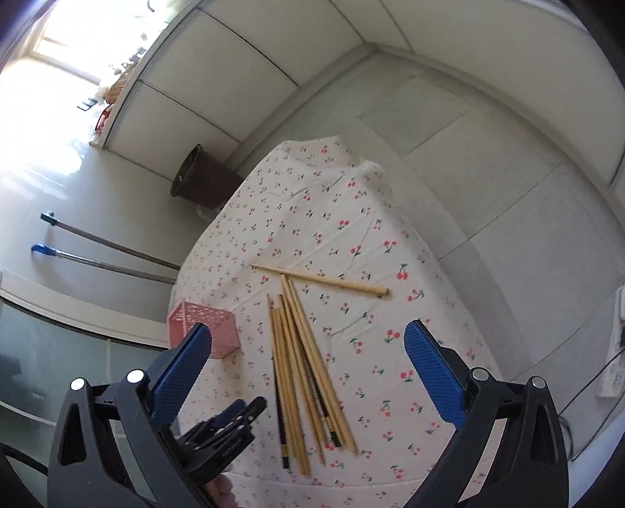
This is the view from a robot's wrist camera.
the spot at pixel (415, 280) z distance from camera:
0.226 metres
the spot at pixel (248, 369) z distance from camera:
0.340 metres
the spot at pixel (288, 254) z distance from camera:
0.355 metres
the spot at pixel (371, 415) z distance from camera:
0.206 metres
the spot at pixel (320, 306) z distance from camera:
0.293 metres
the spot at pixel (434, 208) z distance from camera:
0.491 metres
